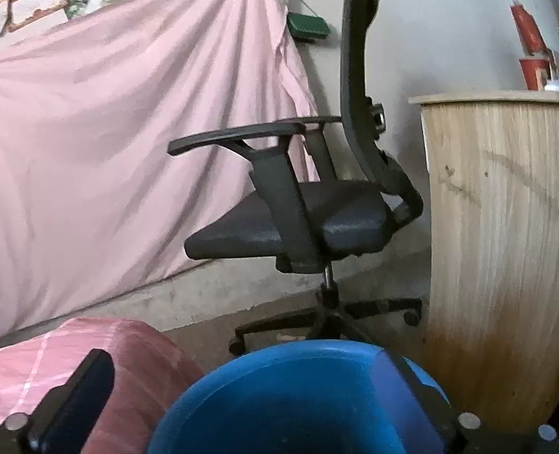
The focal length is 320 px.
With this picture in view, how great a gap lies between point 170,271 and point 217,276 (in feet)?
0.63

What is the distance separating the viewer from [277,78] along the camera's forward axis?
1050 millimetres

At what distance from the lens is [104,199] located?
39.04 inches

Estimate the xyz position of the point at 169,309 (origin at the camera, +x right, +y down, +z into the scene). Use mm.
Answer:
(-435, 324, 1184)

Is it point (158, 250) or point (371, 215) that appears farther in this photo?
point (158, 250)

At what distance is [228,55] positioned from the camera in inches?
39.18

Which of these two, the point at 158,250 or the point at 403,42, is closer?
the point at 158,250

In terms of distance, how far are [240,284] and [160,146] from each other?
1.990 ft

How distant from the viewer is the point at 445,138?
1.642 feet

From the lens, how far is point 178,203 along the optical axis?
1049 millimetres

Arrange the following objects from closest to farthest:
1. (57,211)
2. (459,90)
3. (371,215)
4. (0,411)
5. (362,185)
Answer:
(0,411) < (371,215) < (362,185) < (57,211) < (459,90)

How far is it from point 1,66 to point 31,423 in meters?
1.38

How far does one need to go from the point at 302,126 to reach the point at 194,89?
0.69 meters

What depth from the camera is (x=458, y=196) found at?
50.6cm

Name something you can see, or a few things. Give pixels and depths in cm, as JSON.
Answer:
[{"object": "black office chair", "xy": [297, 214], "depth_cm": 51.3}, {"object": "blue plastic bin", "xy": [193, 428], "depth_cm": 25.5}, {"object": "wooden cabinet", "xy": [506, 245], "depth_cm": 42.0}]

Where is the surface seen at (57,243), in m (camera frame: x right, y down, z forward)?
(-0.798, 0.040, 0.958)

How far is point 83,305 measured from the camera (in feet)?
3.42

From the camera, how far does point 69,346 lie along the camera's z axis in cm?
31.3
